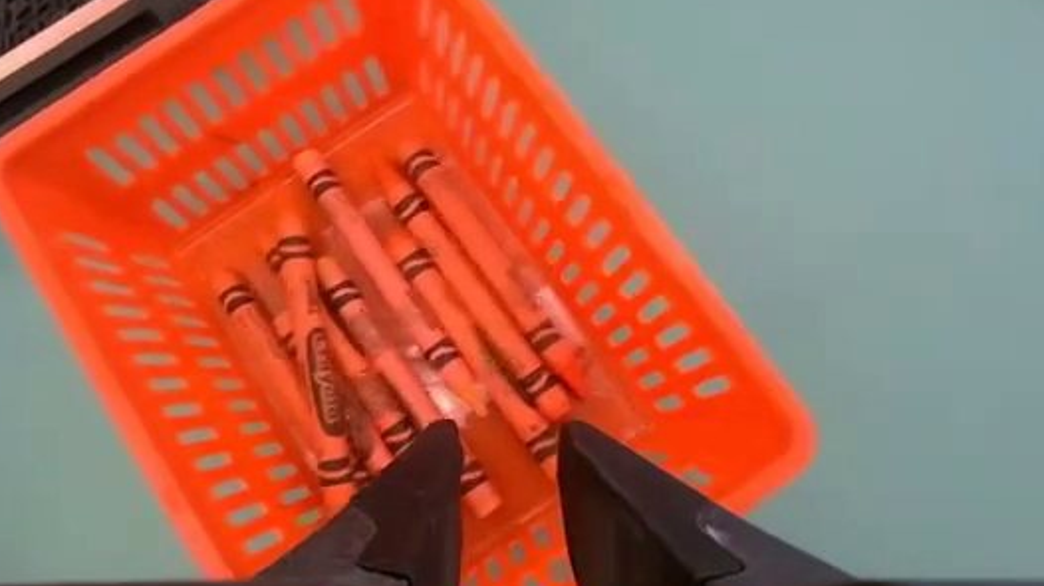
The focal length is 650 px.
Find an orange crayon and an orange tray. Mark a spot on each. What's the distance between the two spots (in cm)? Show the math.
Orange crayon: pixel (322, 185), depth ≈ 19.3 cm
Orange tray: pixel (318, 64), depth ≈ 18.0 cm
Gap in the image plane ≈ 3.1 cm
Depth gap = 19.3 − 18.0 = 1.3 cm
Straight-line distance = √(gap in the image plane² + depth gap²) = √(3.1² + 1.3²) = 3.4 cm
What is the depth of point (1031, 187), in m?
0.197
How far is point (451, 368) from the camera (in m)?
0.181
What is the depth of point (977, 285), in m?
0.193
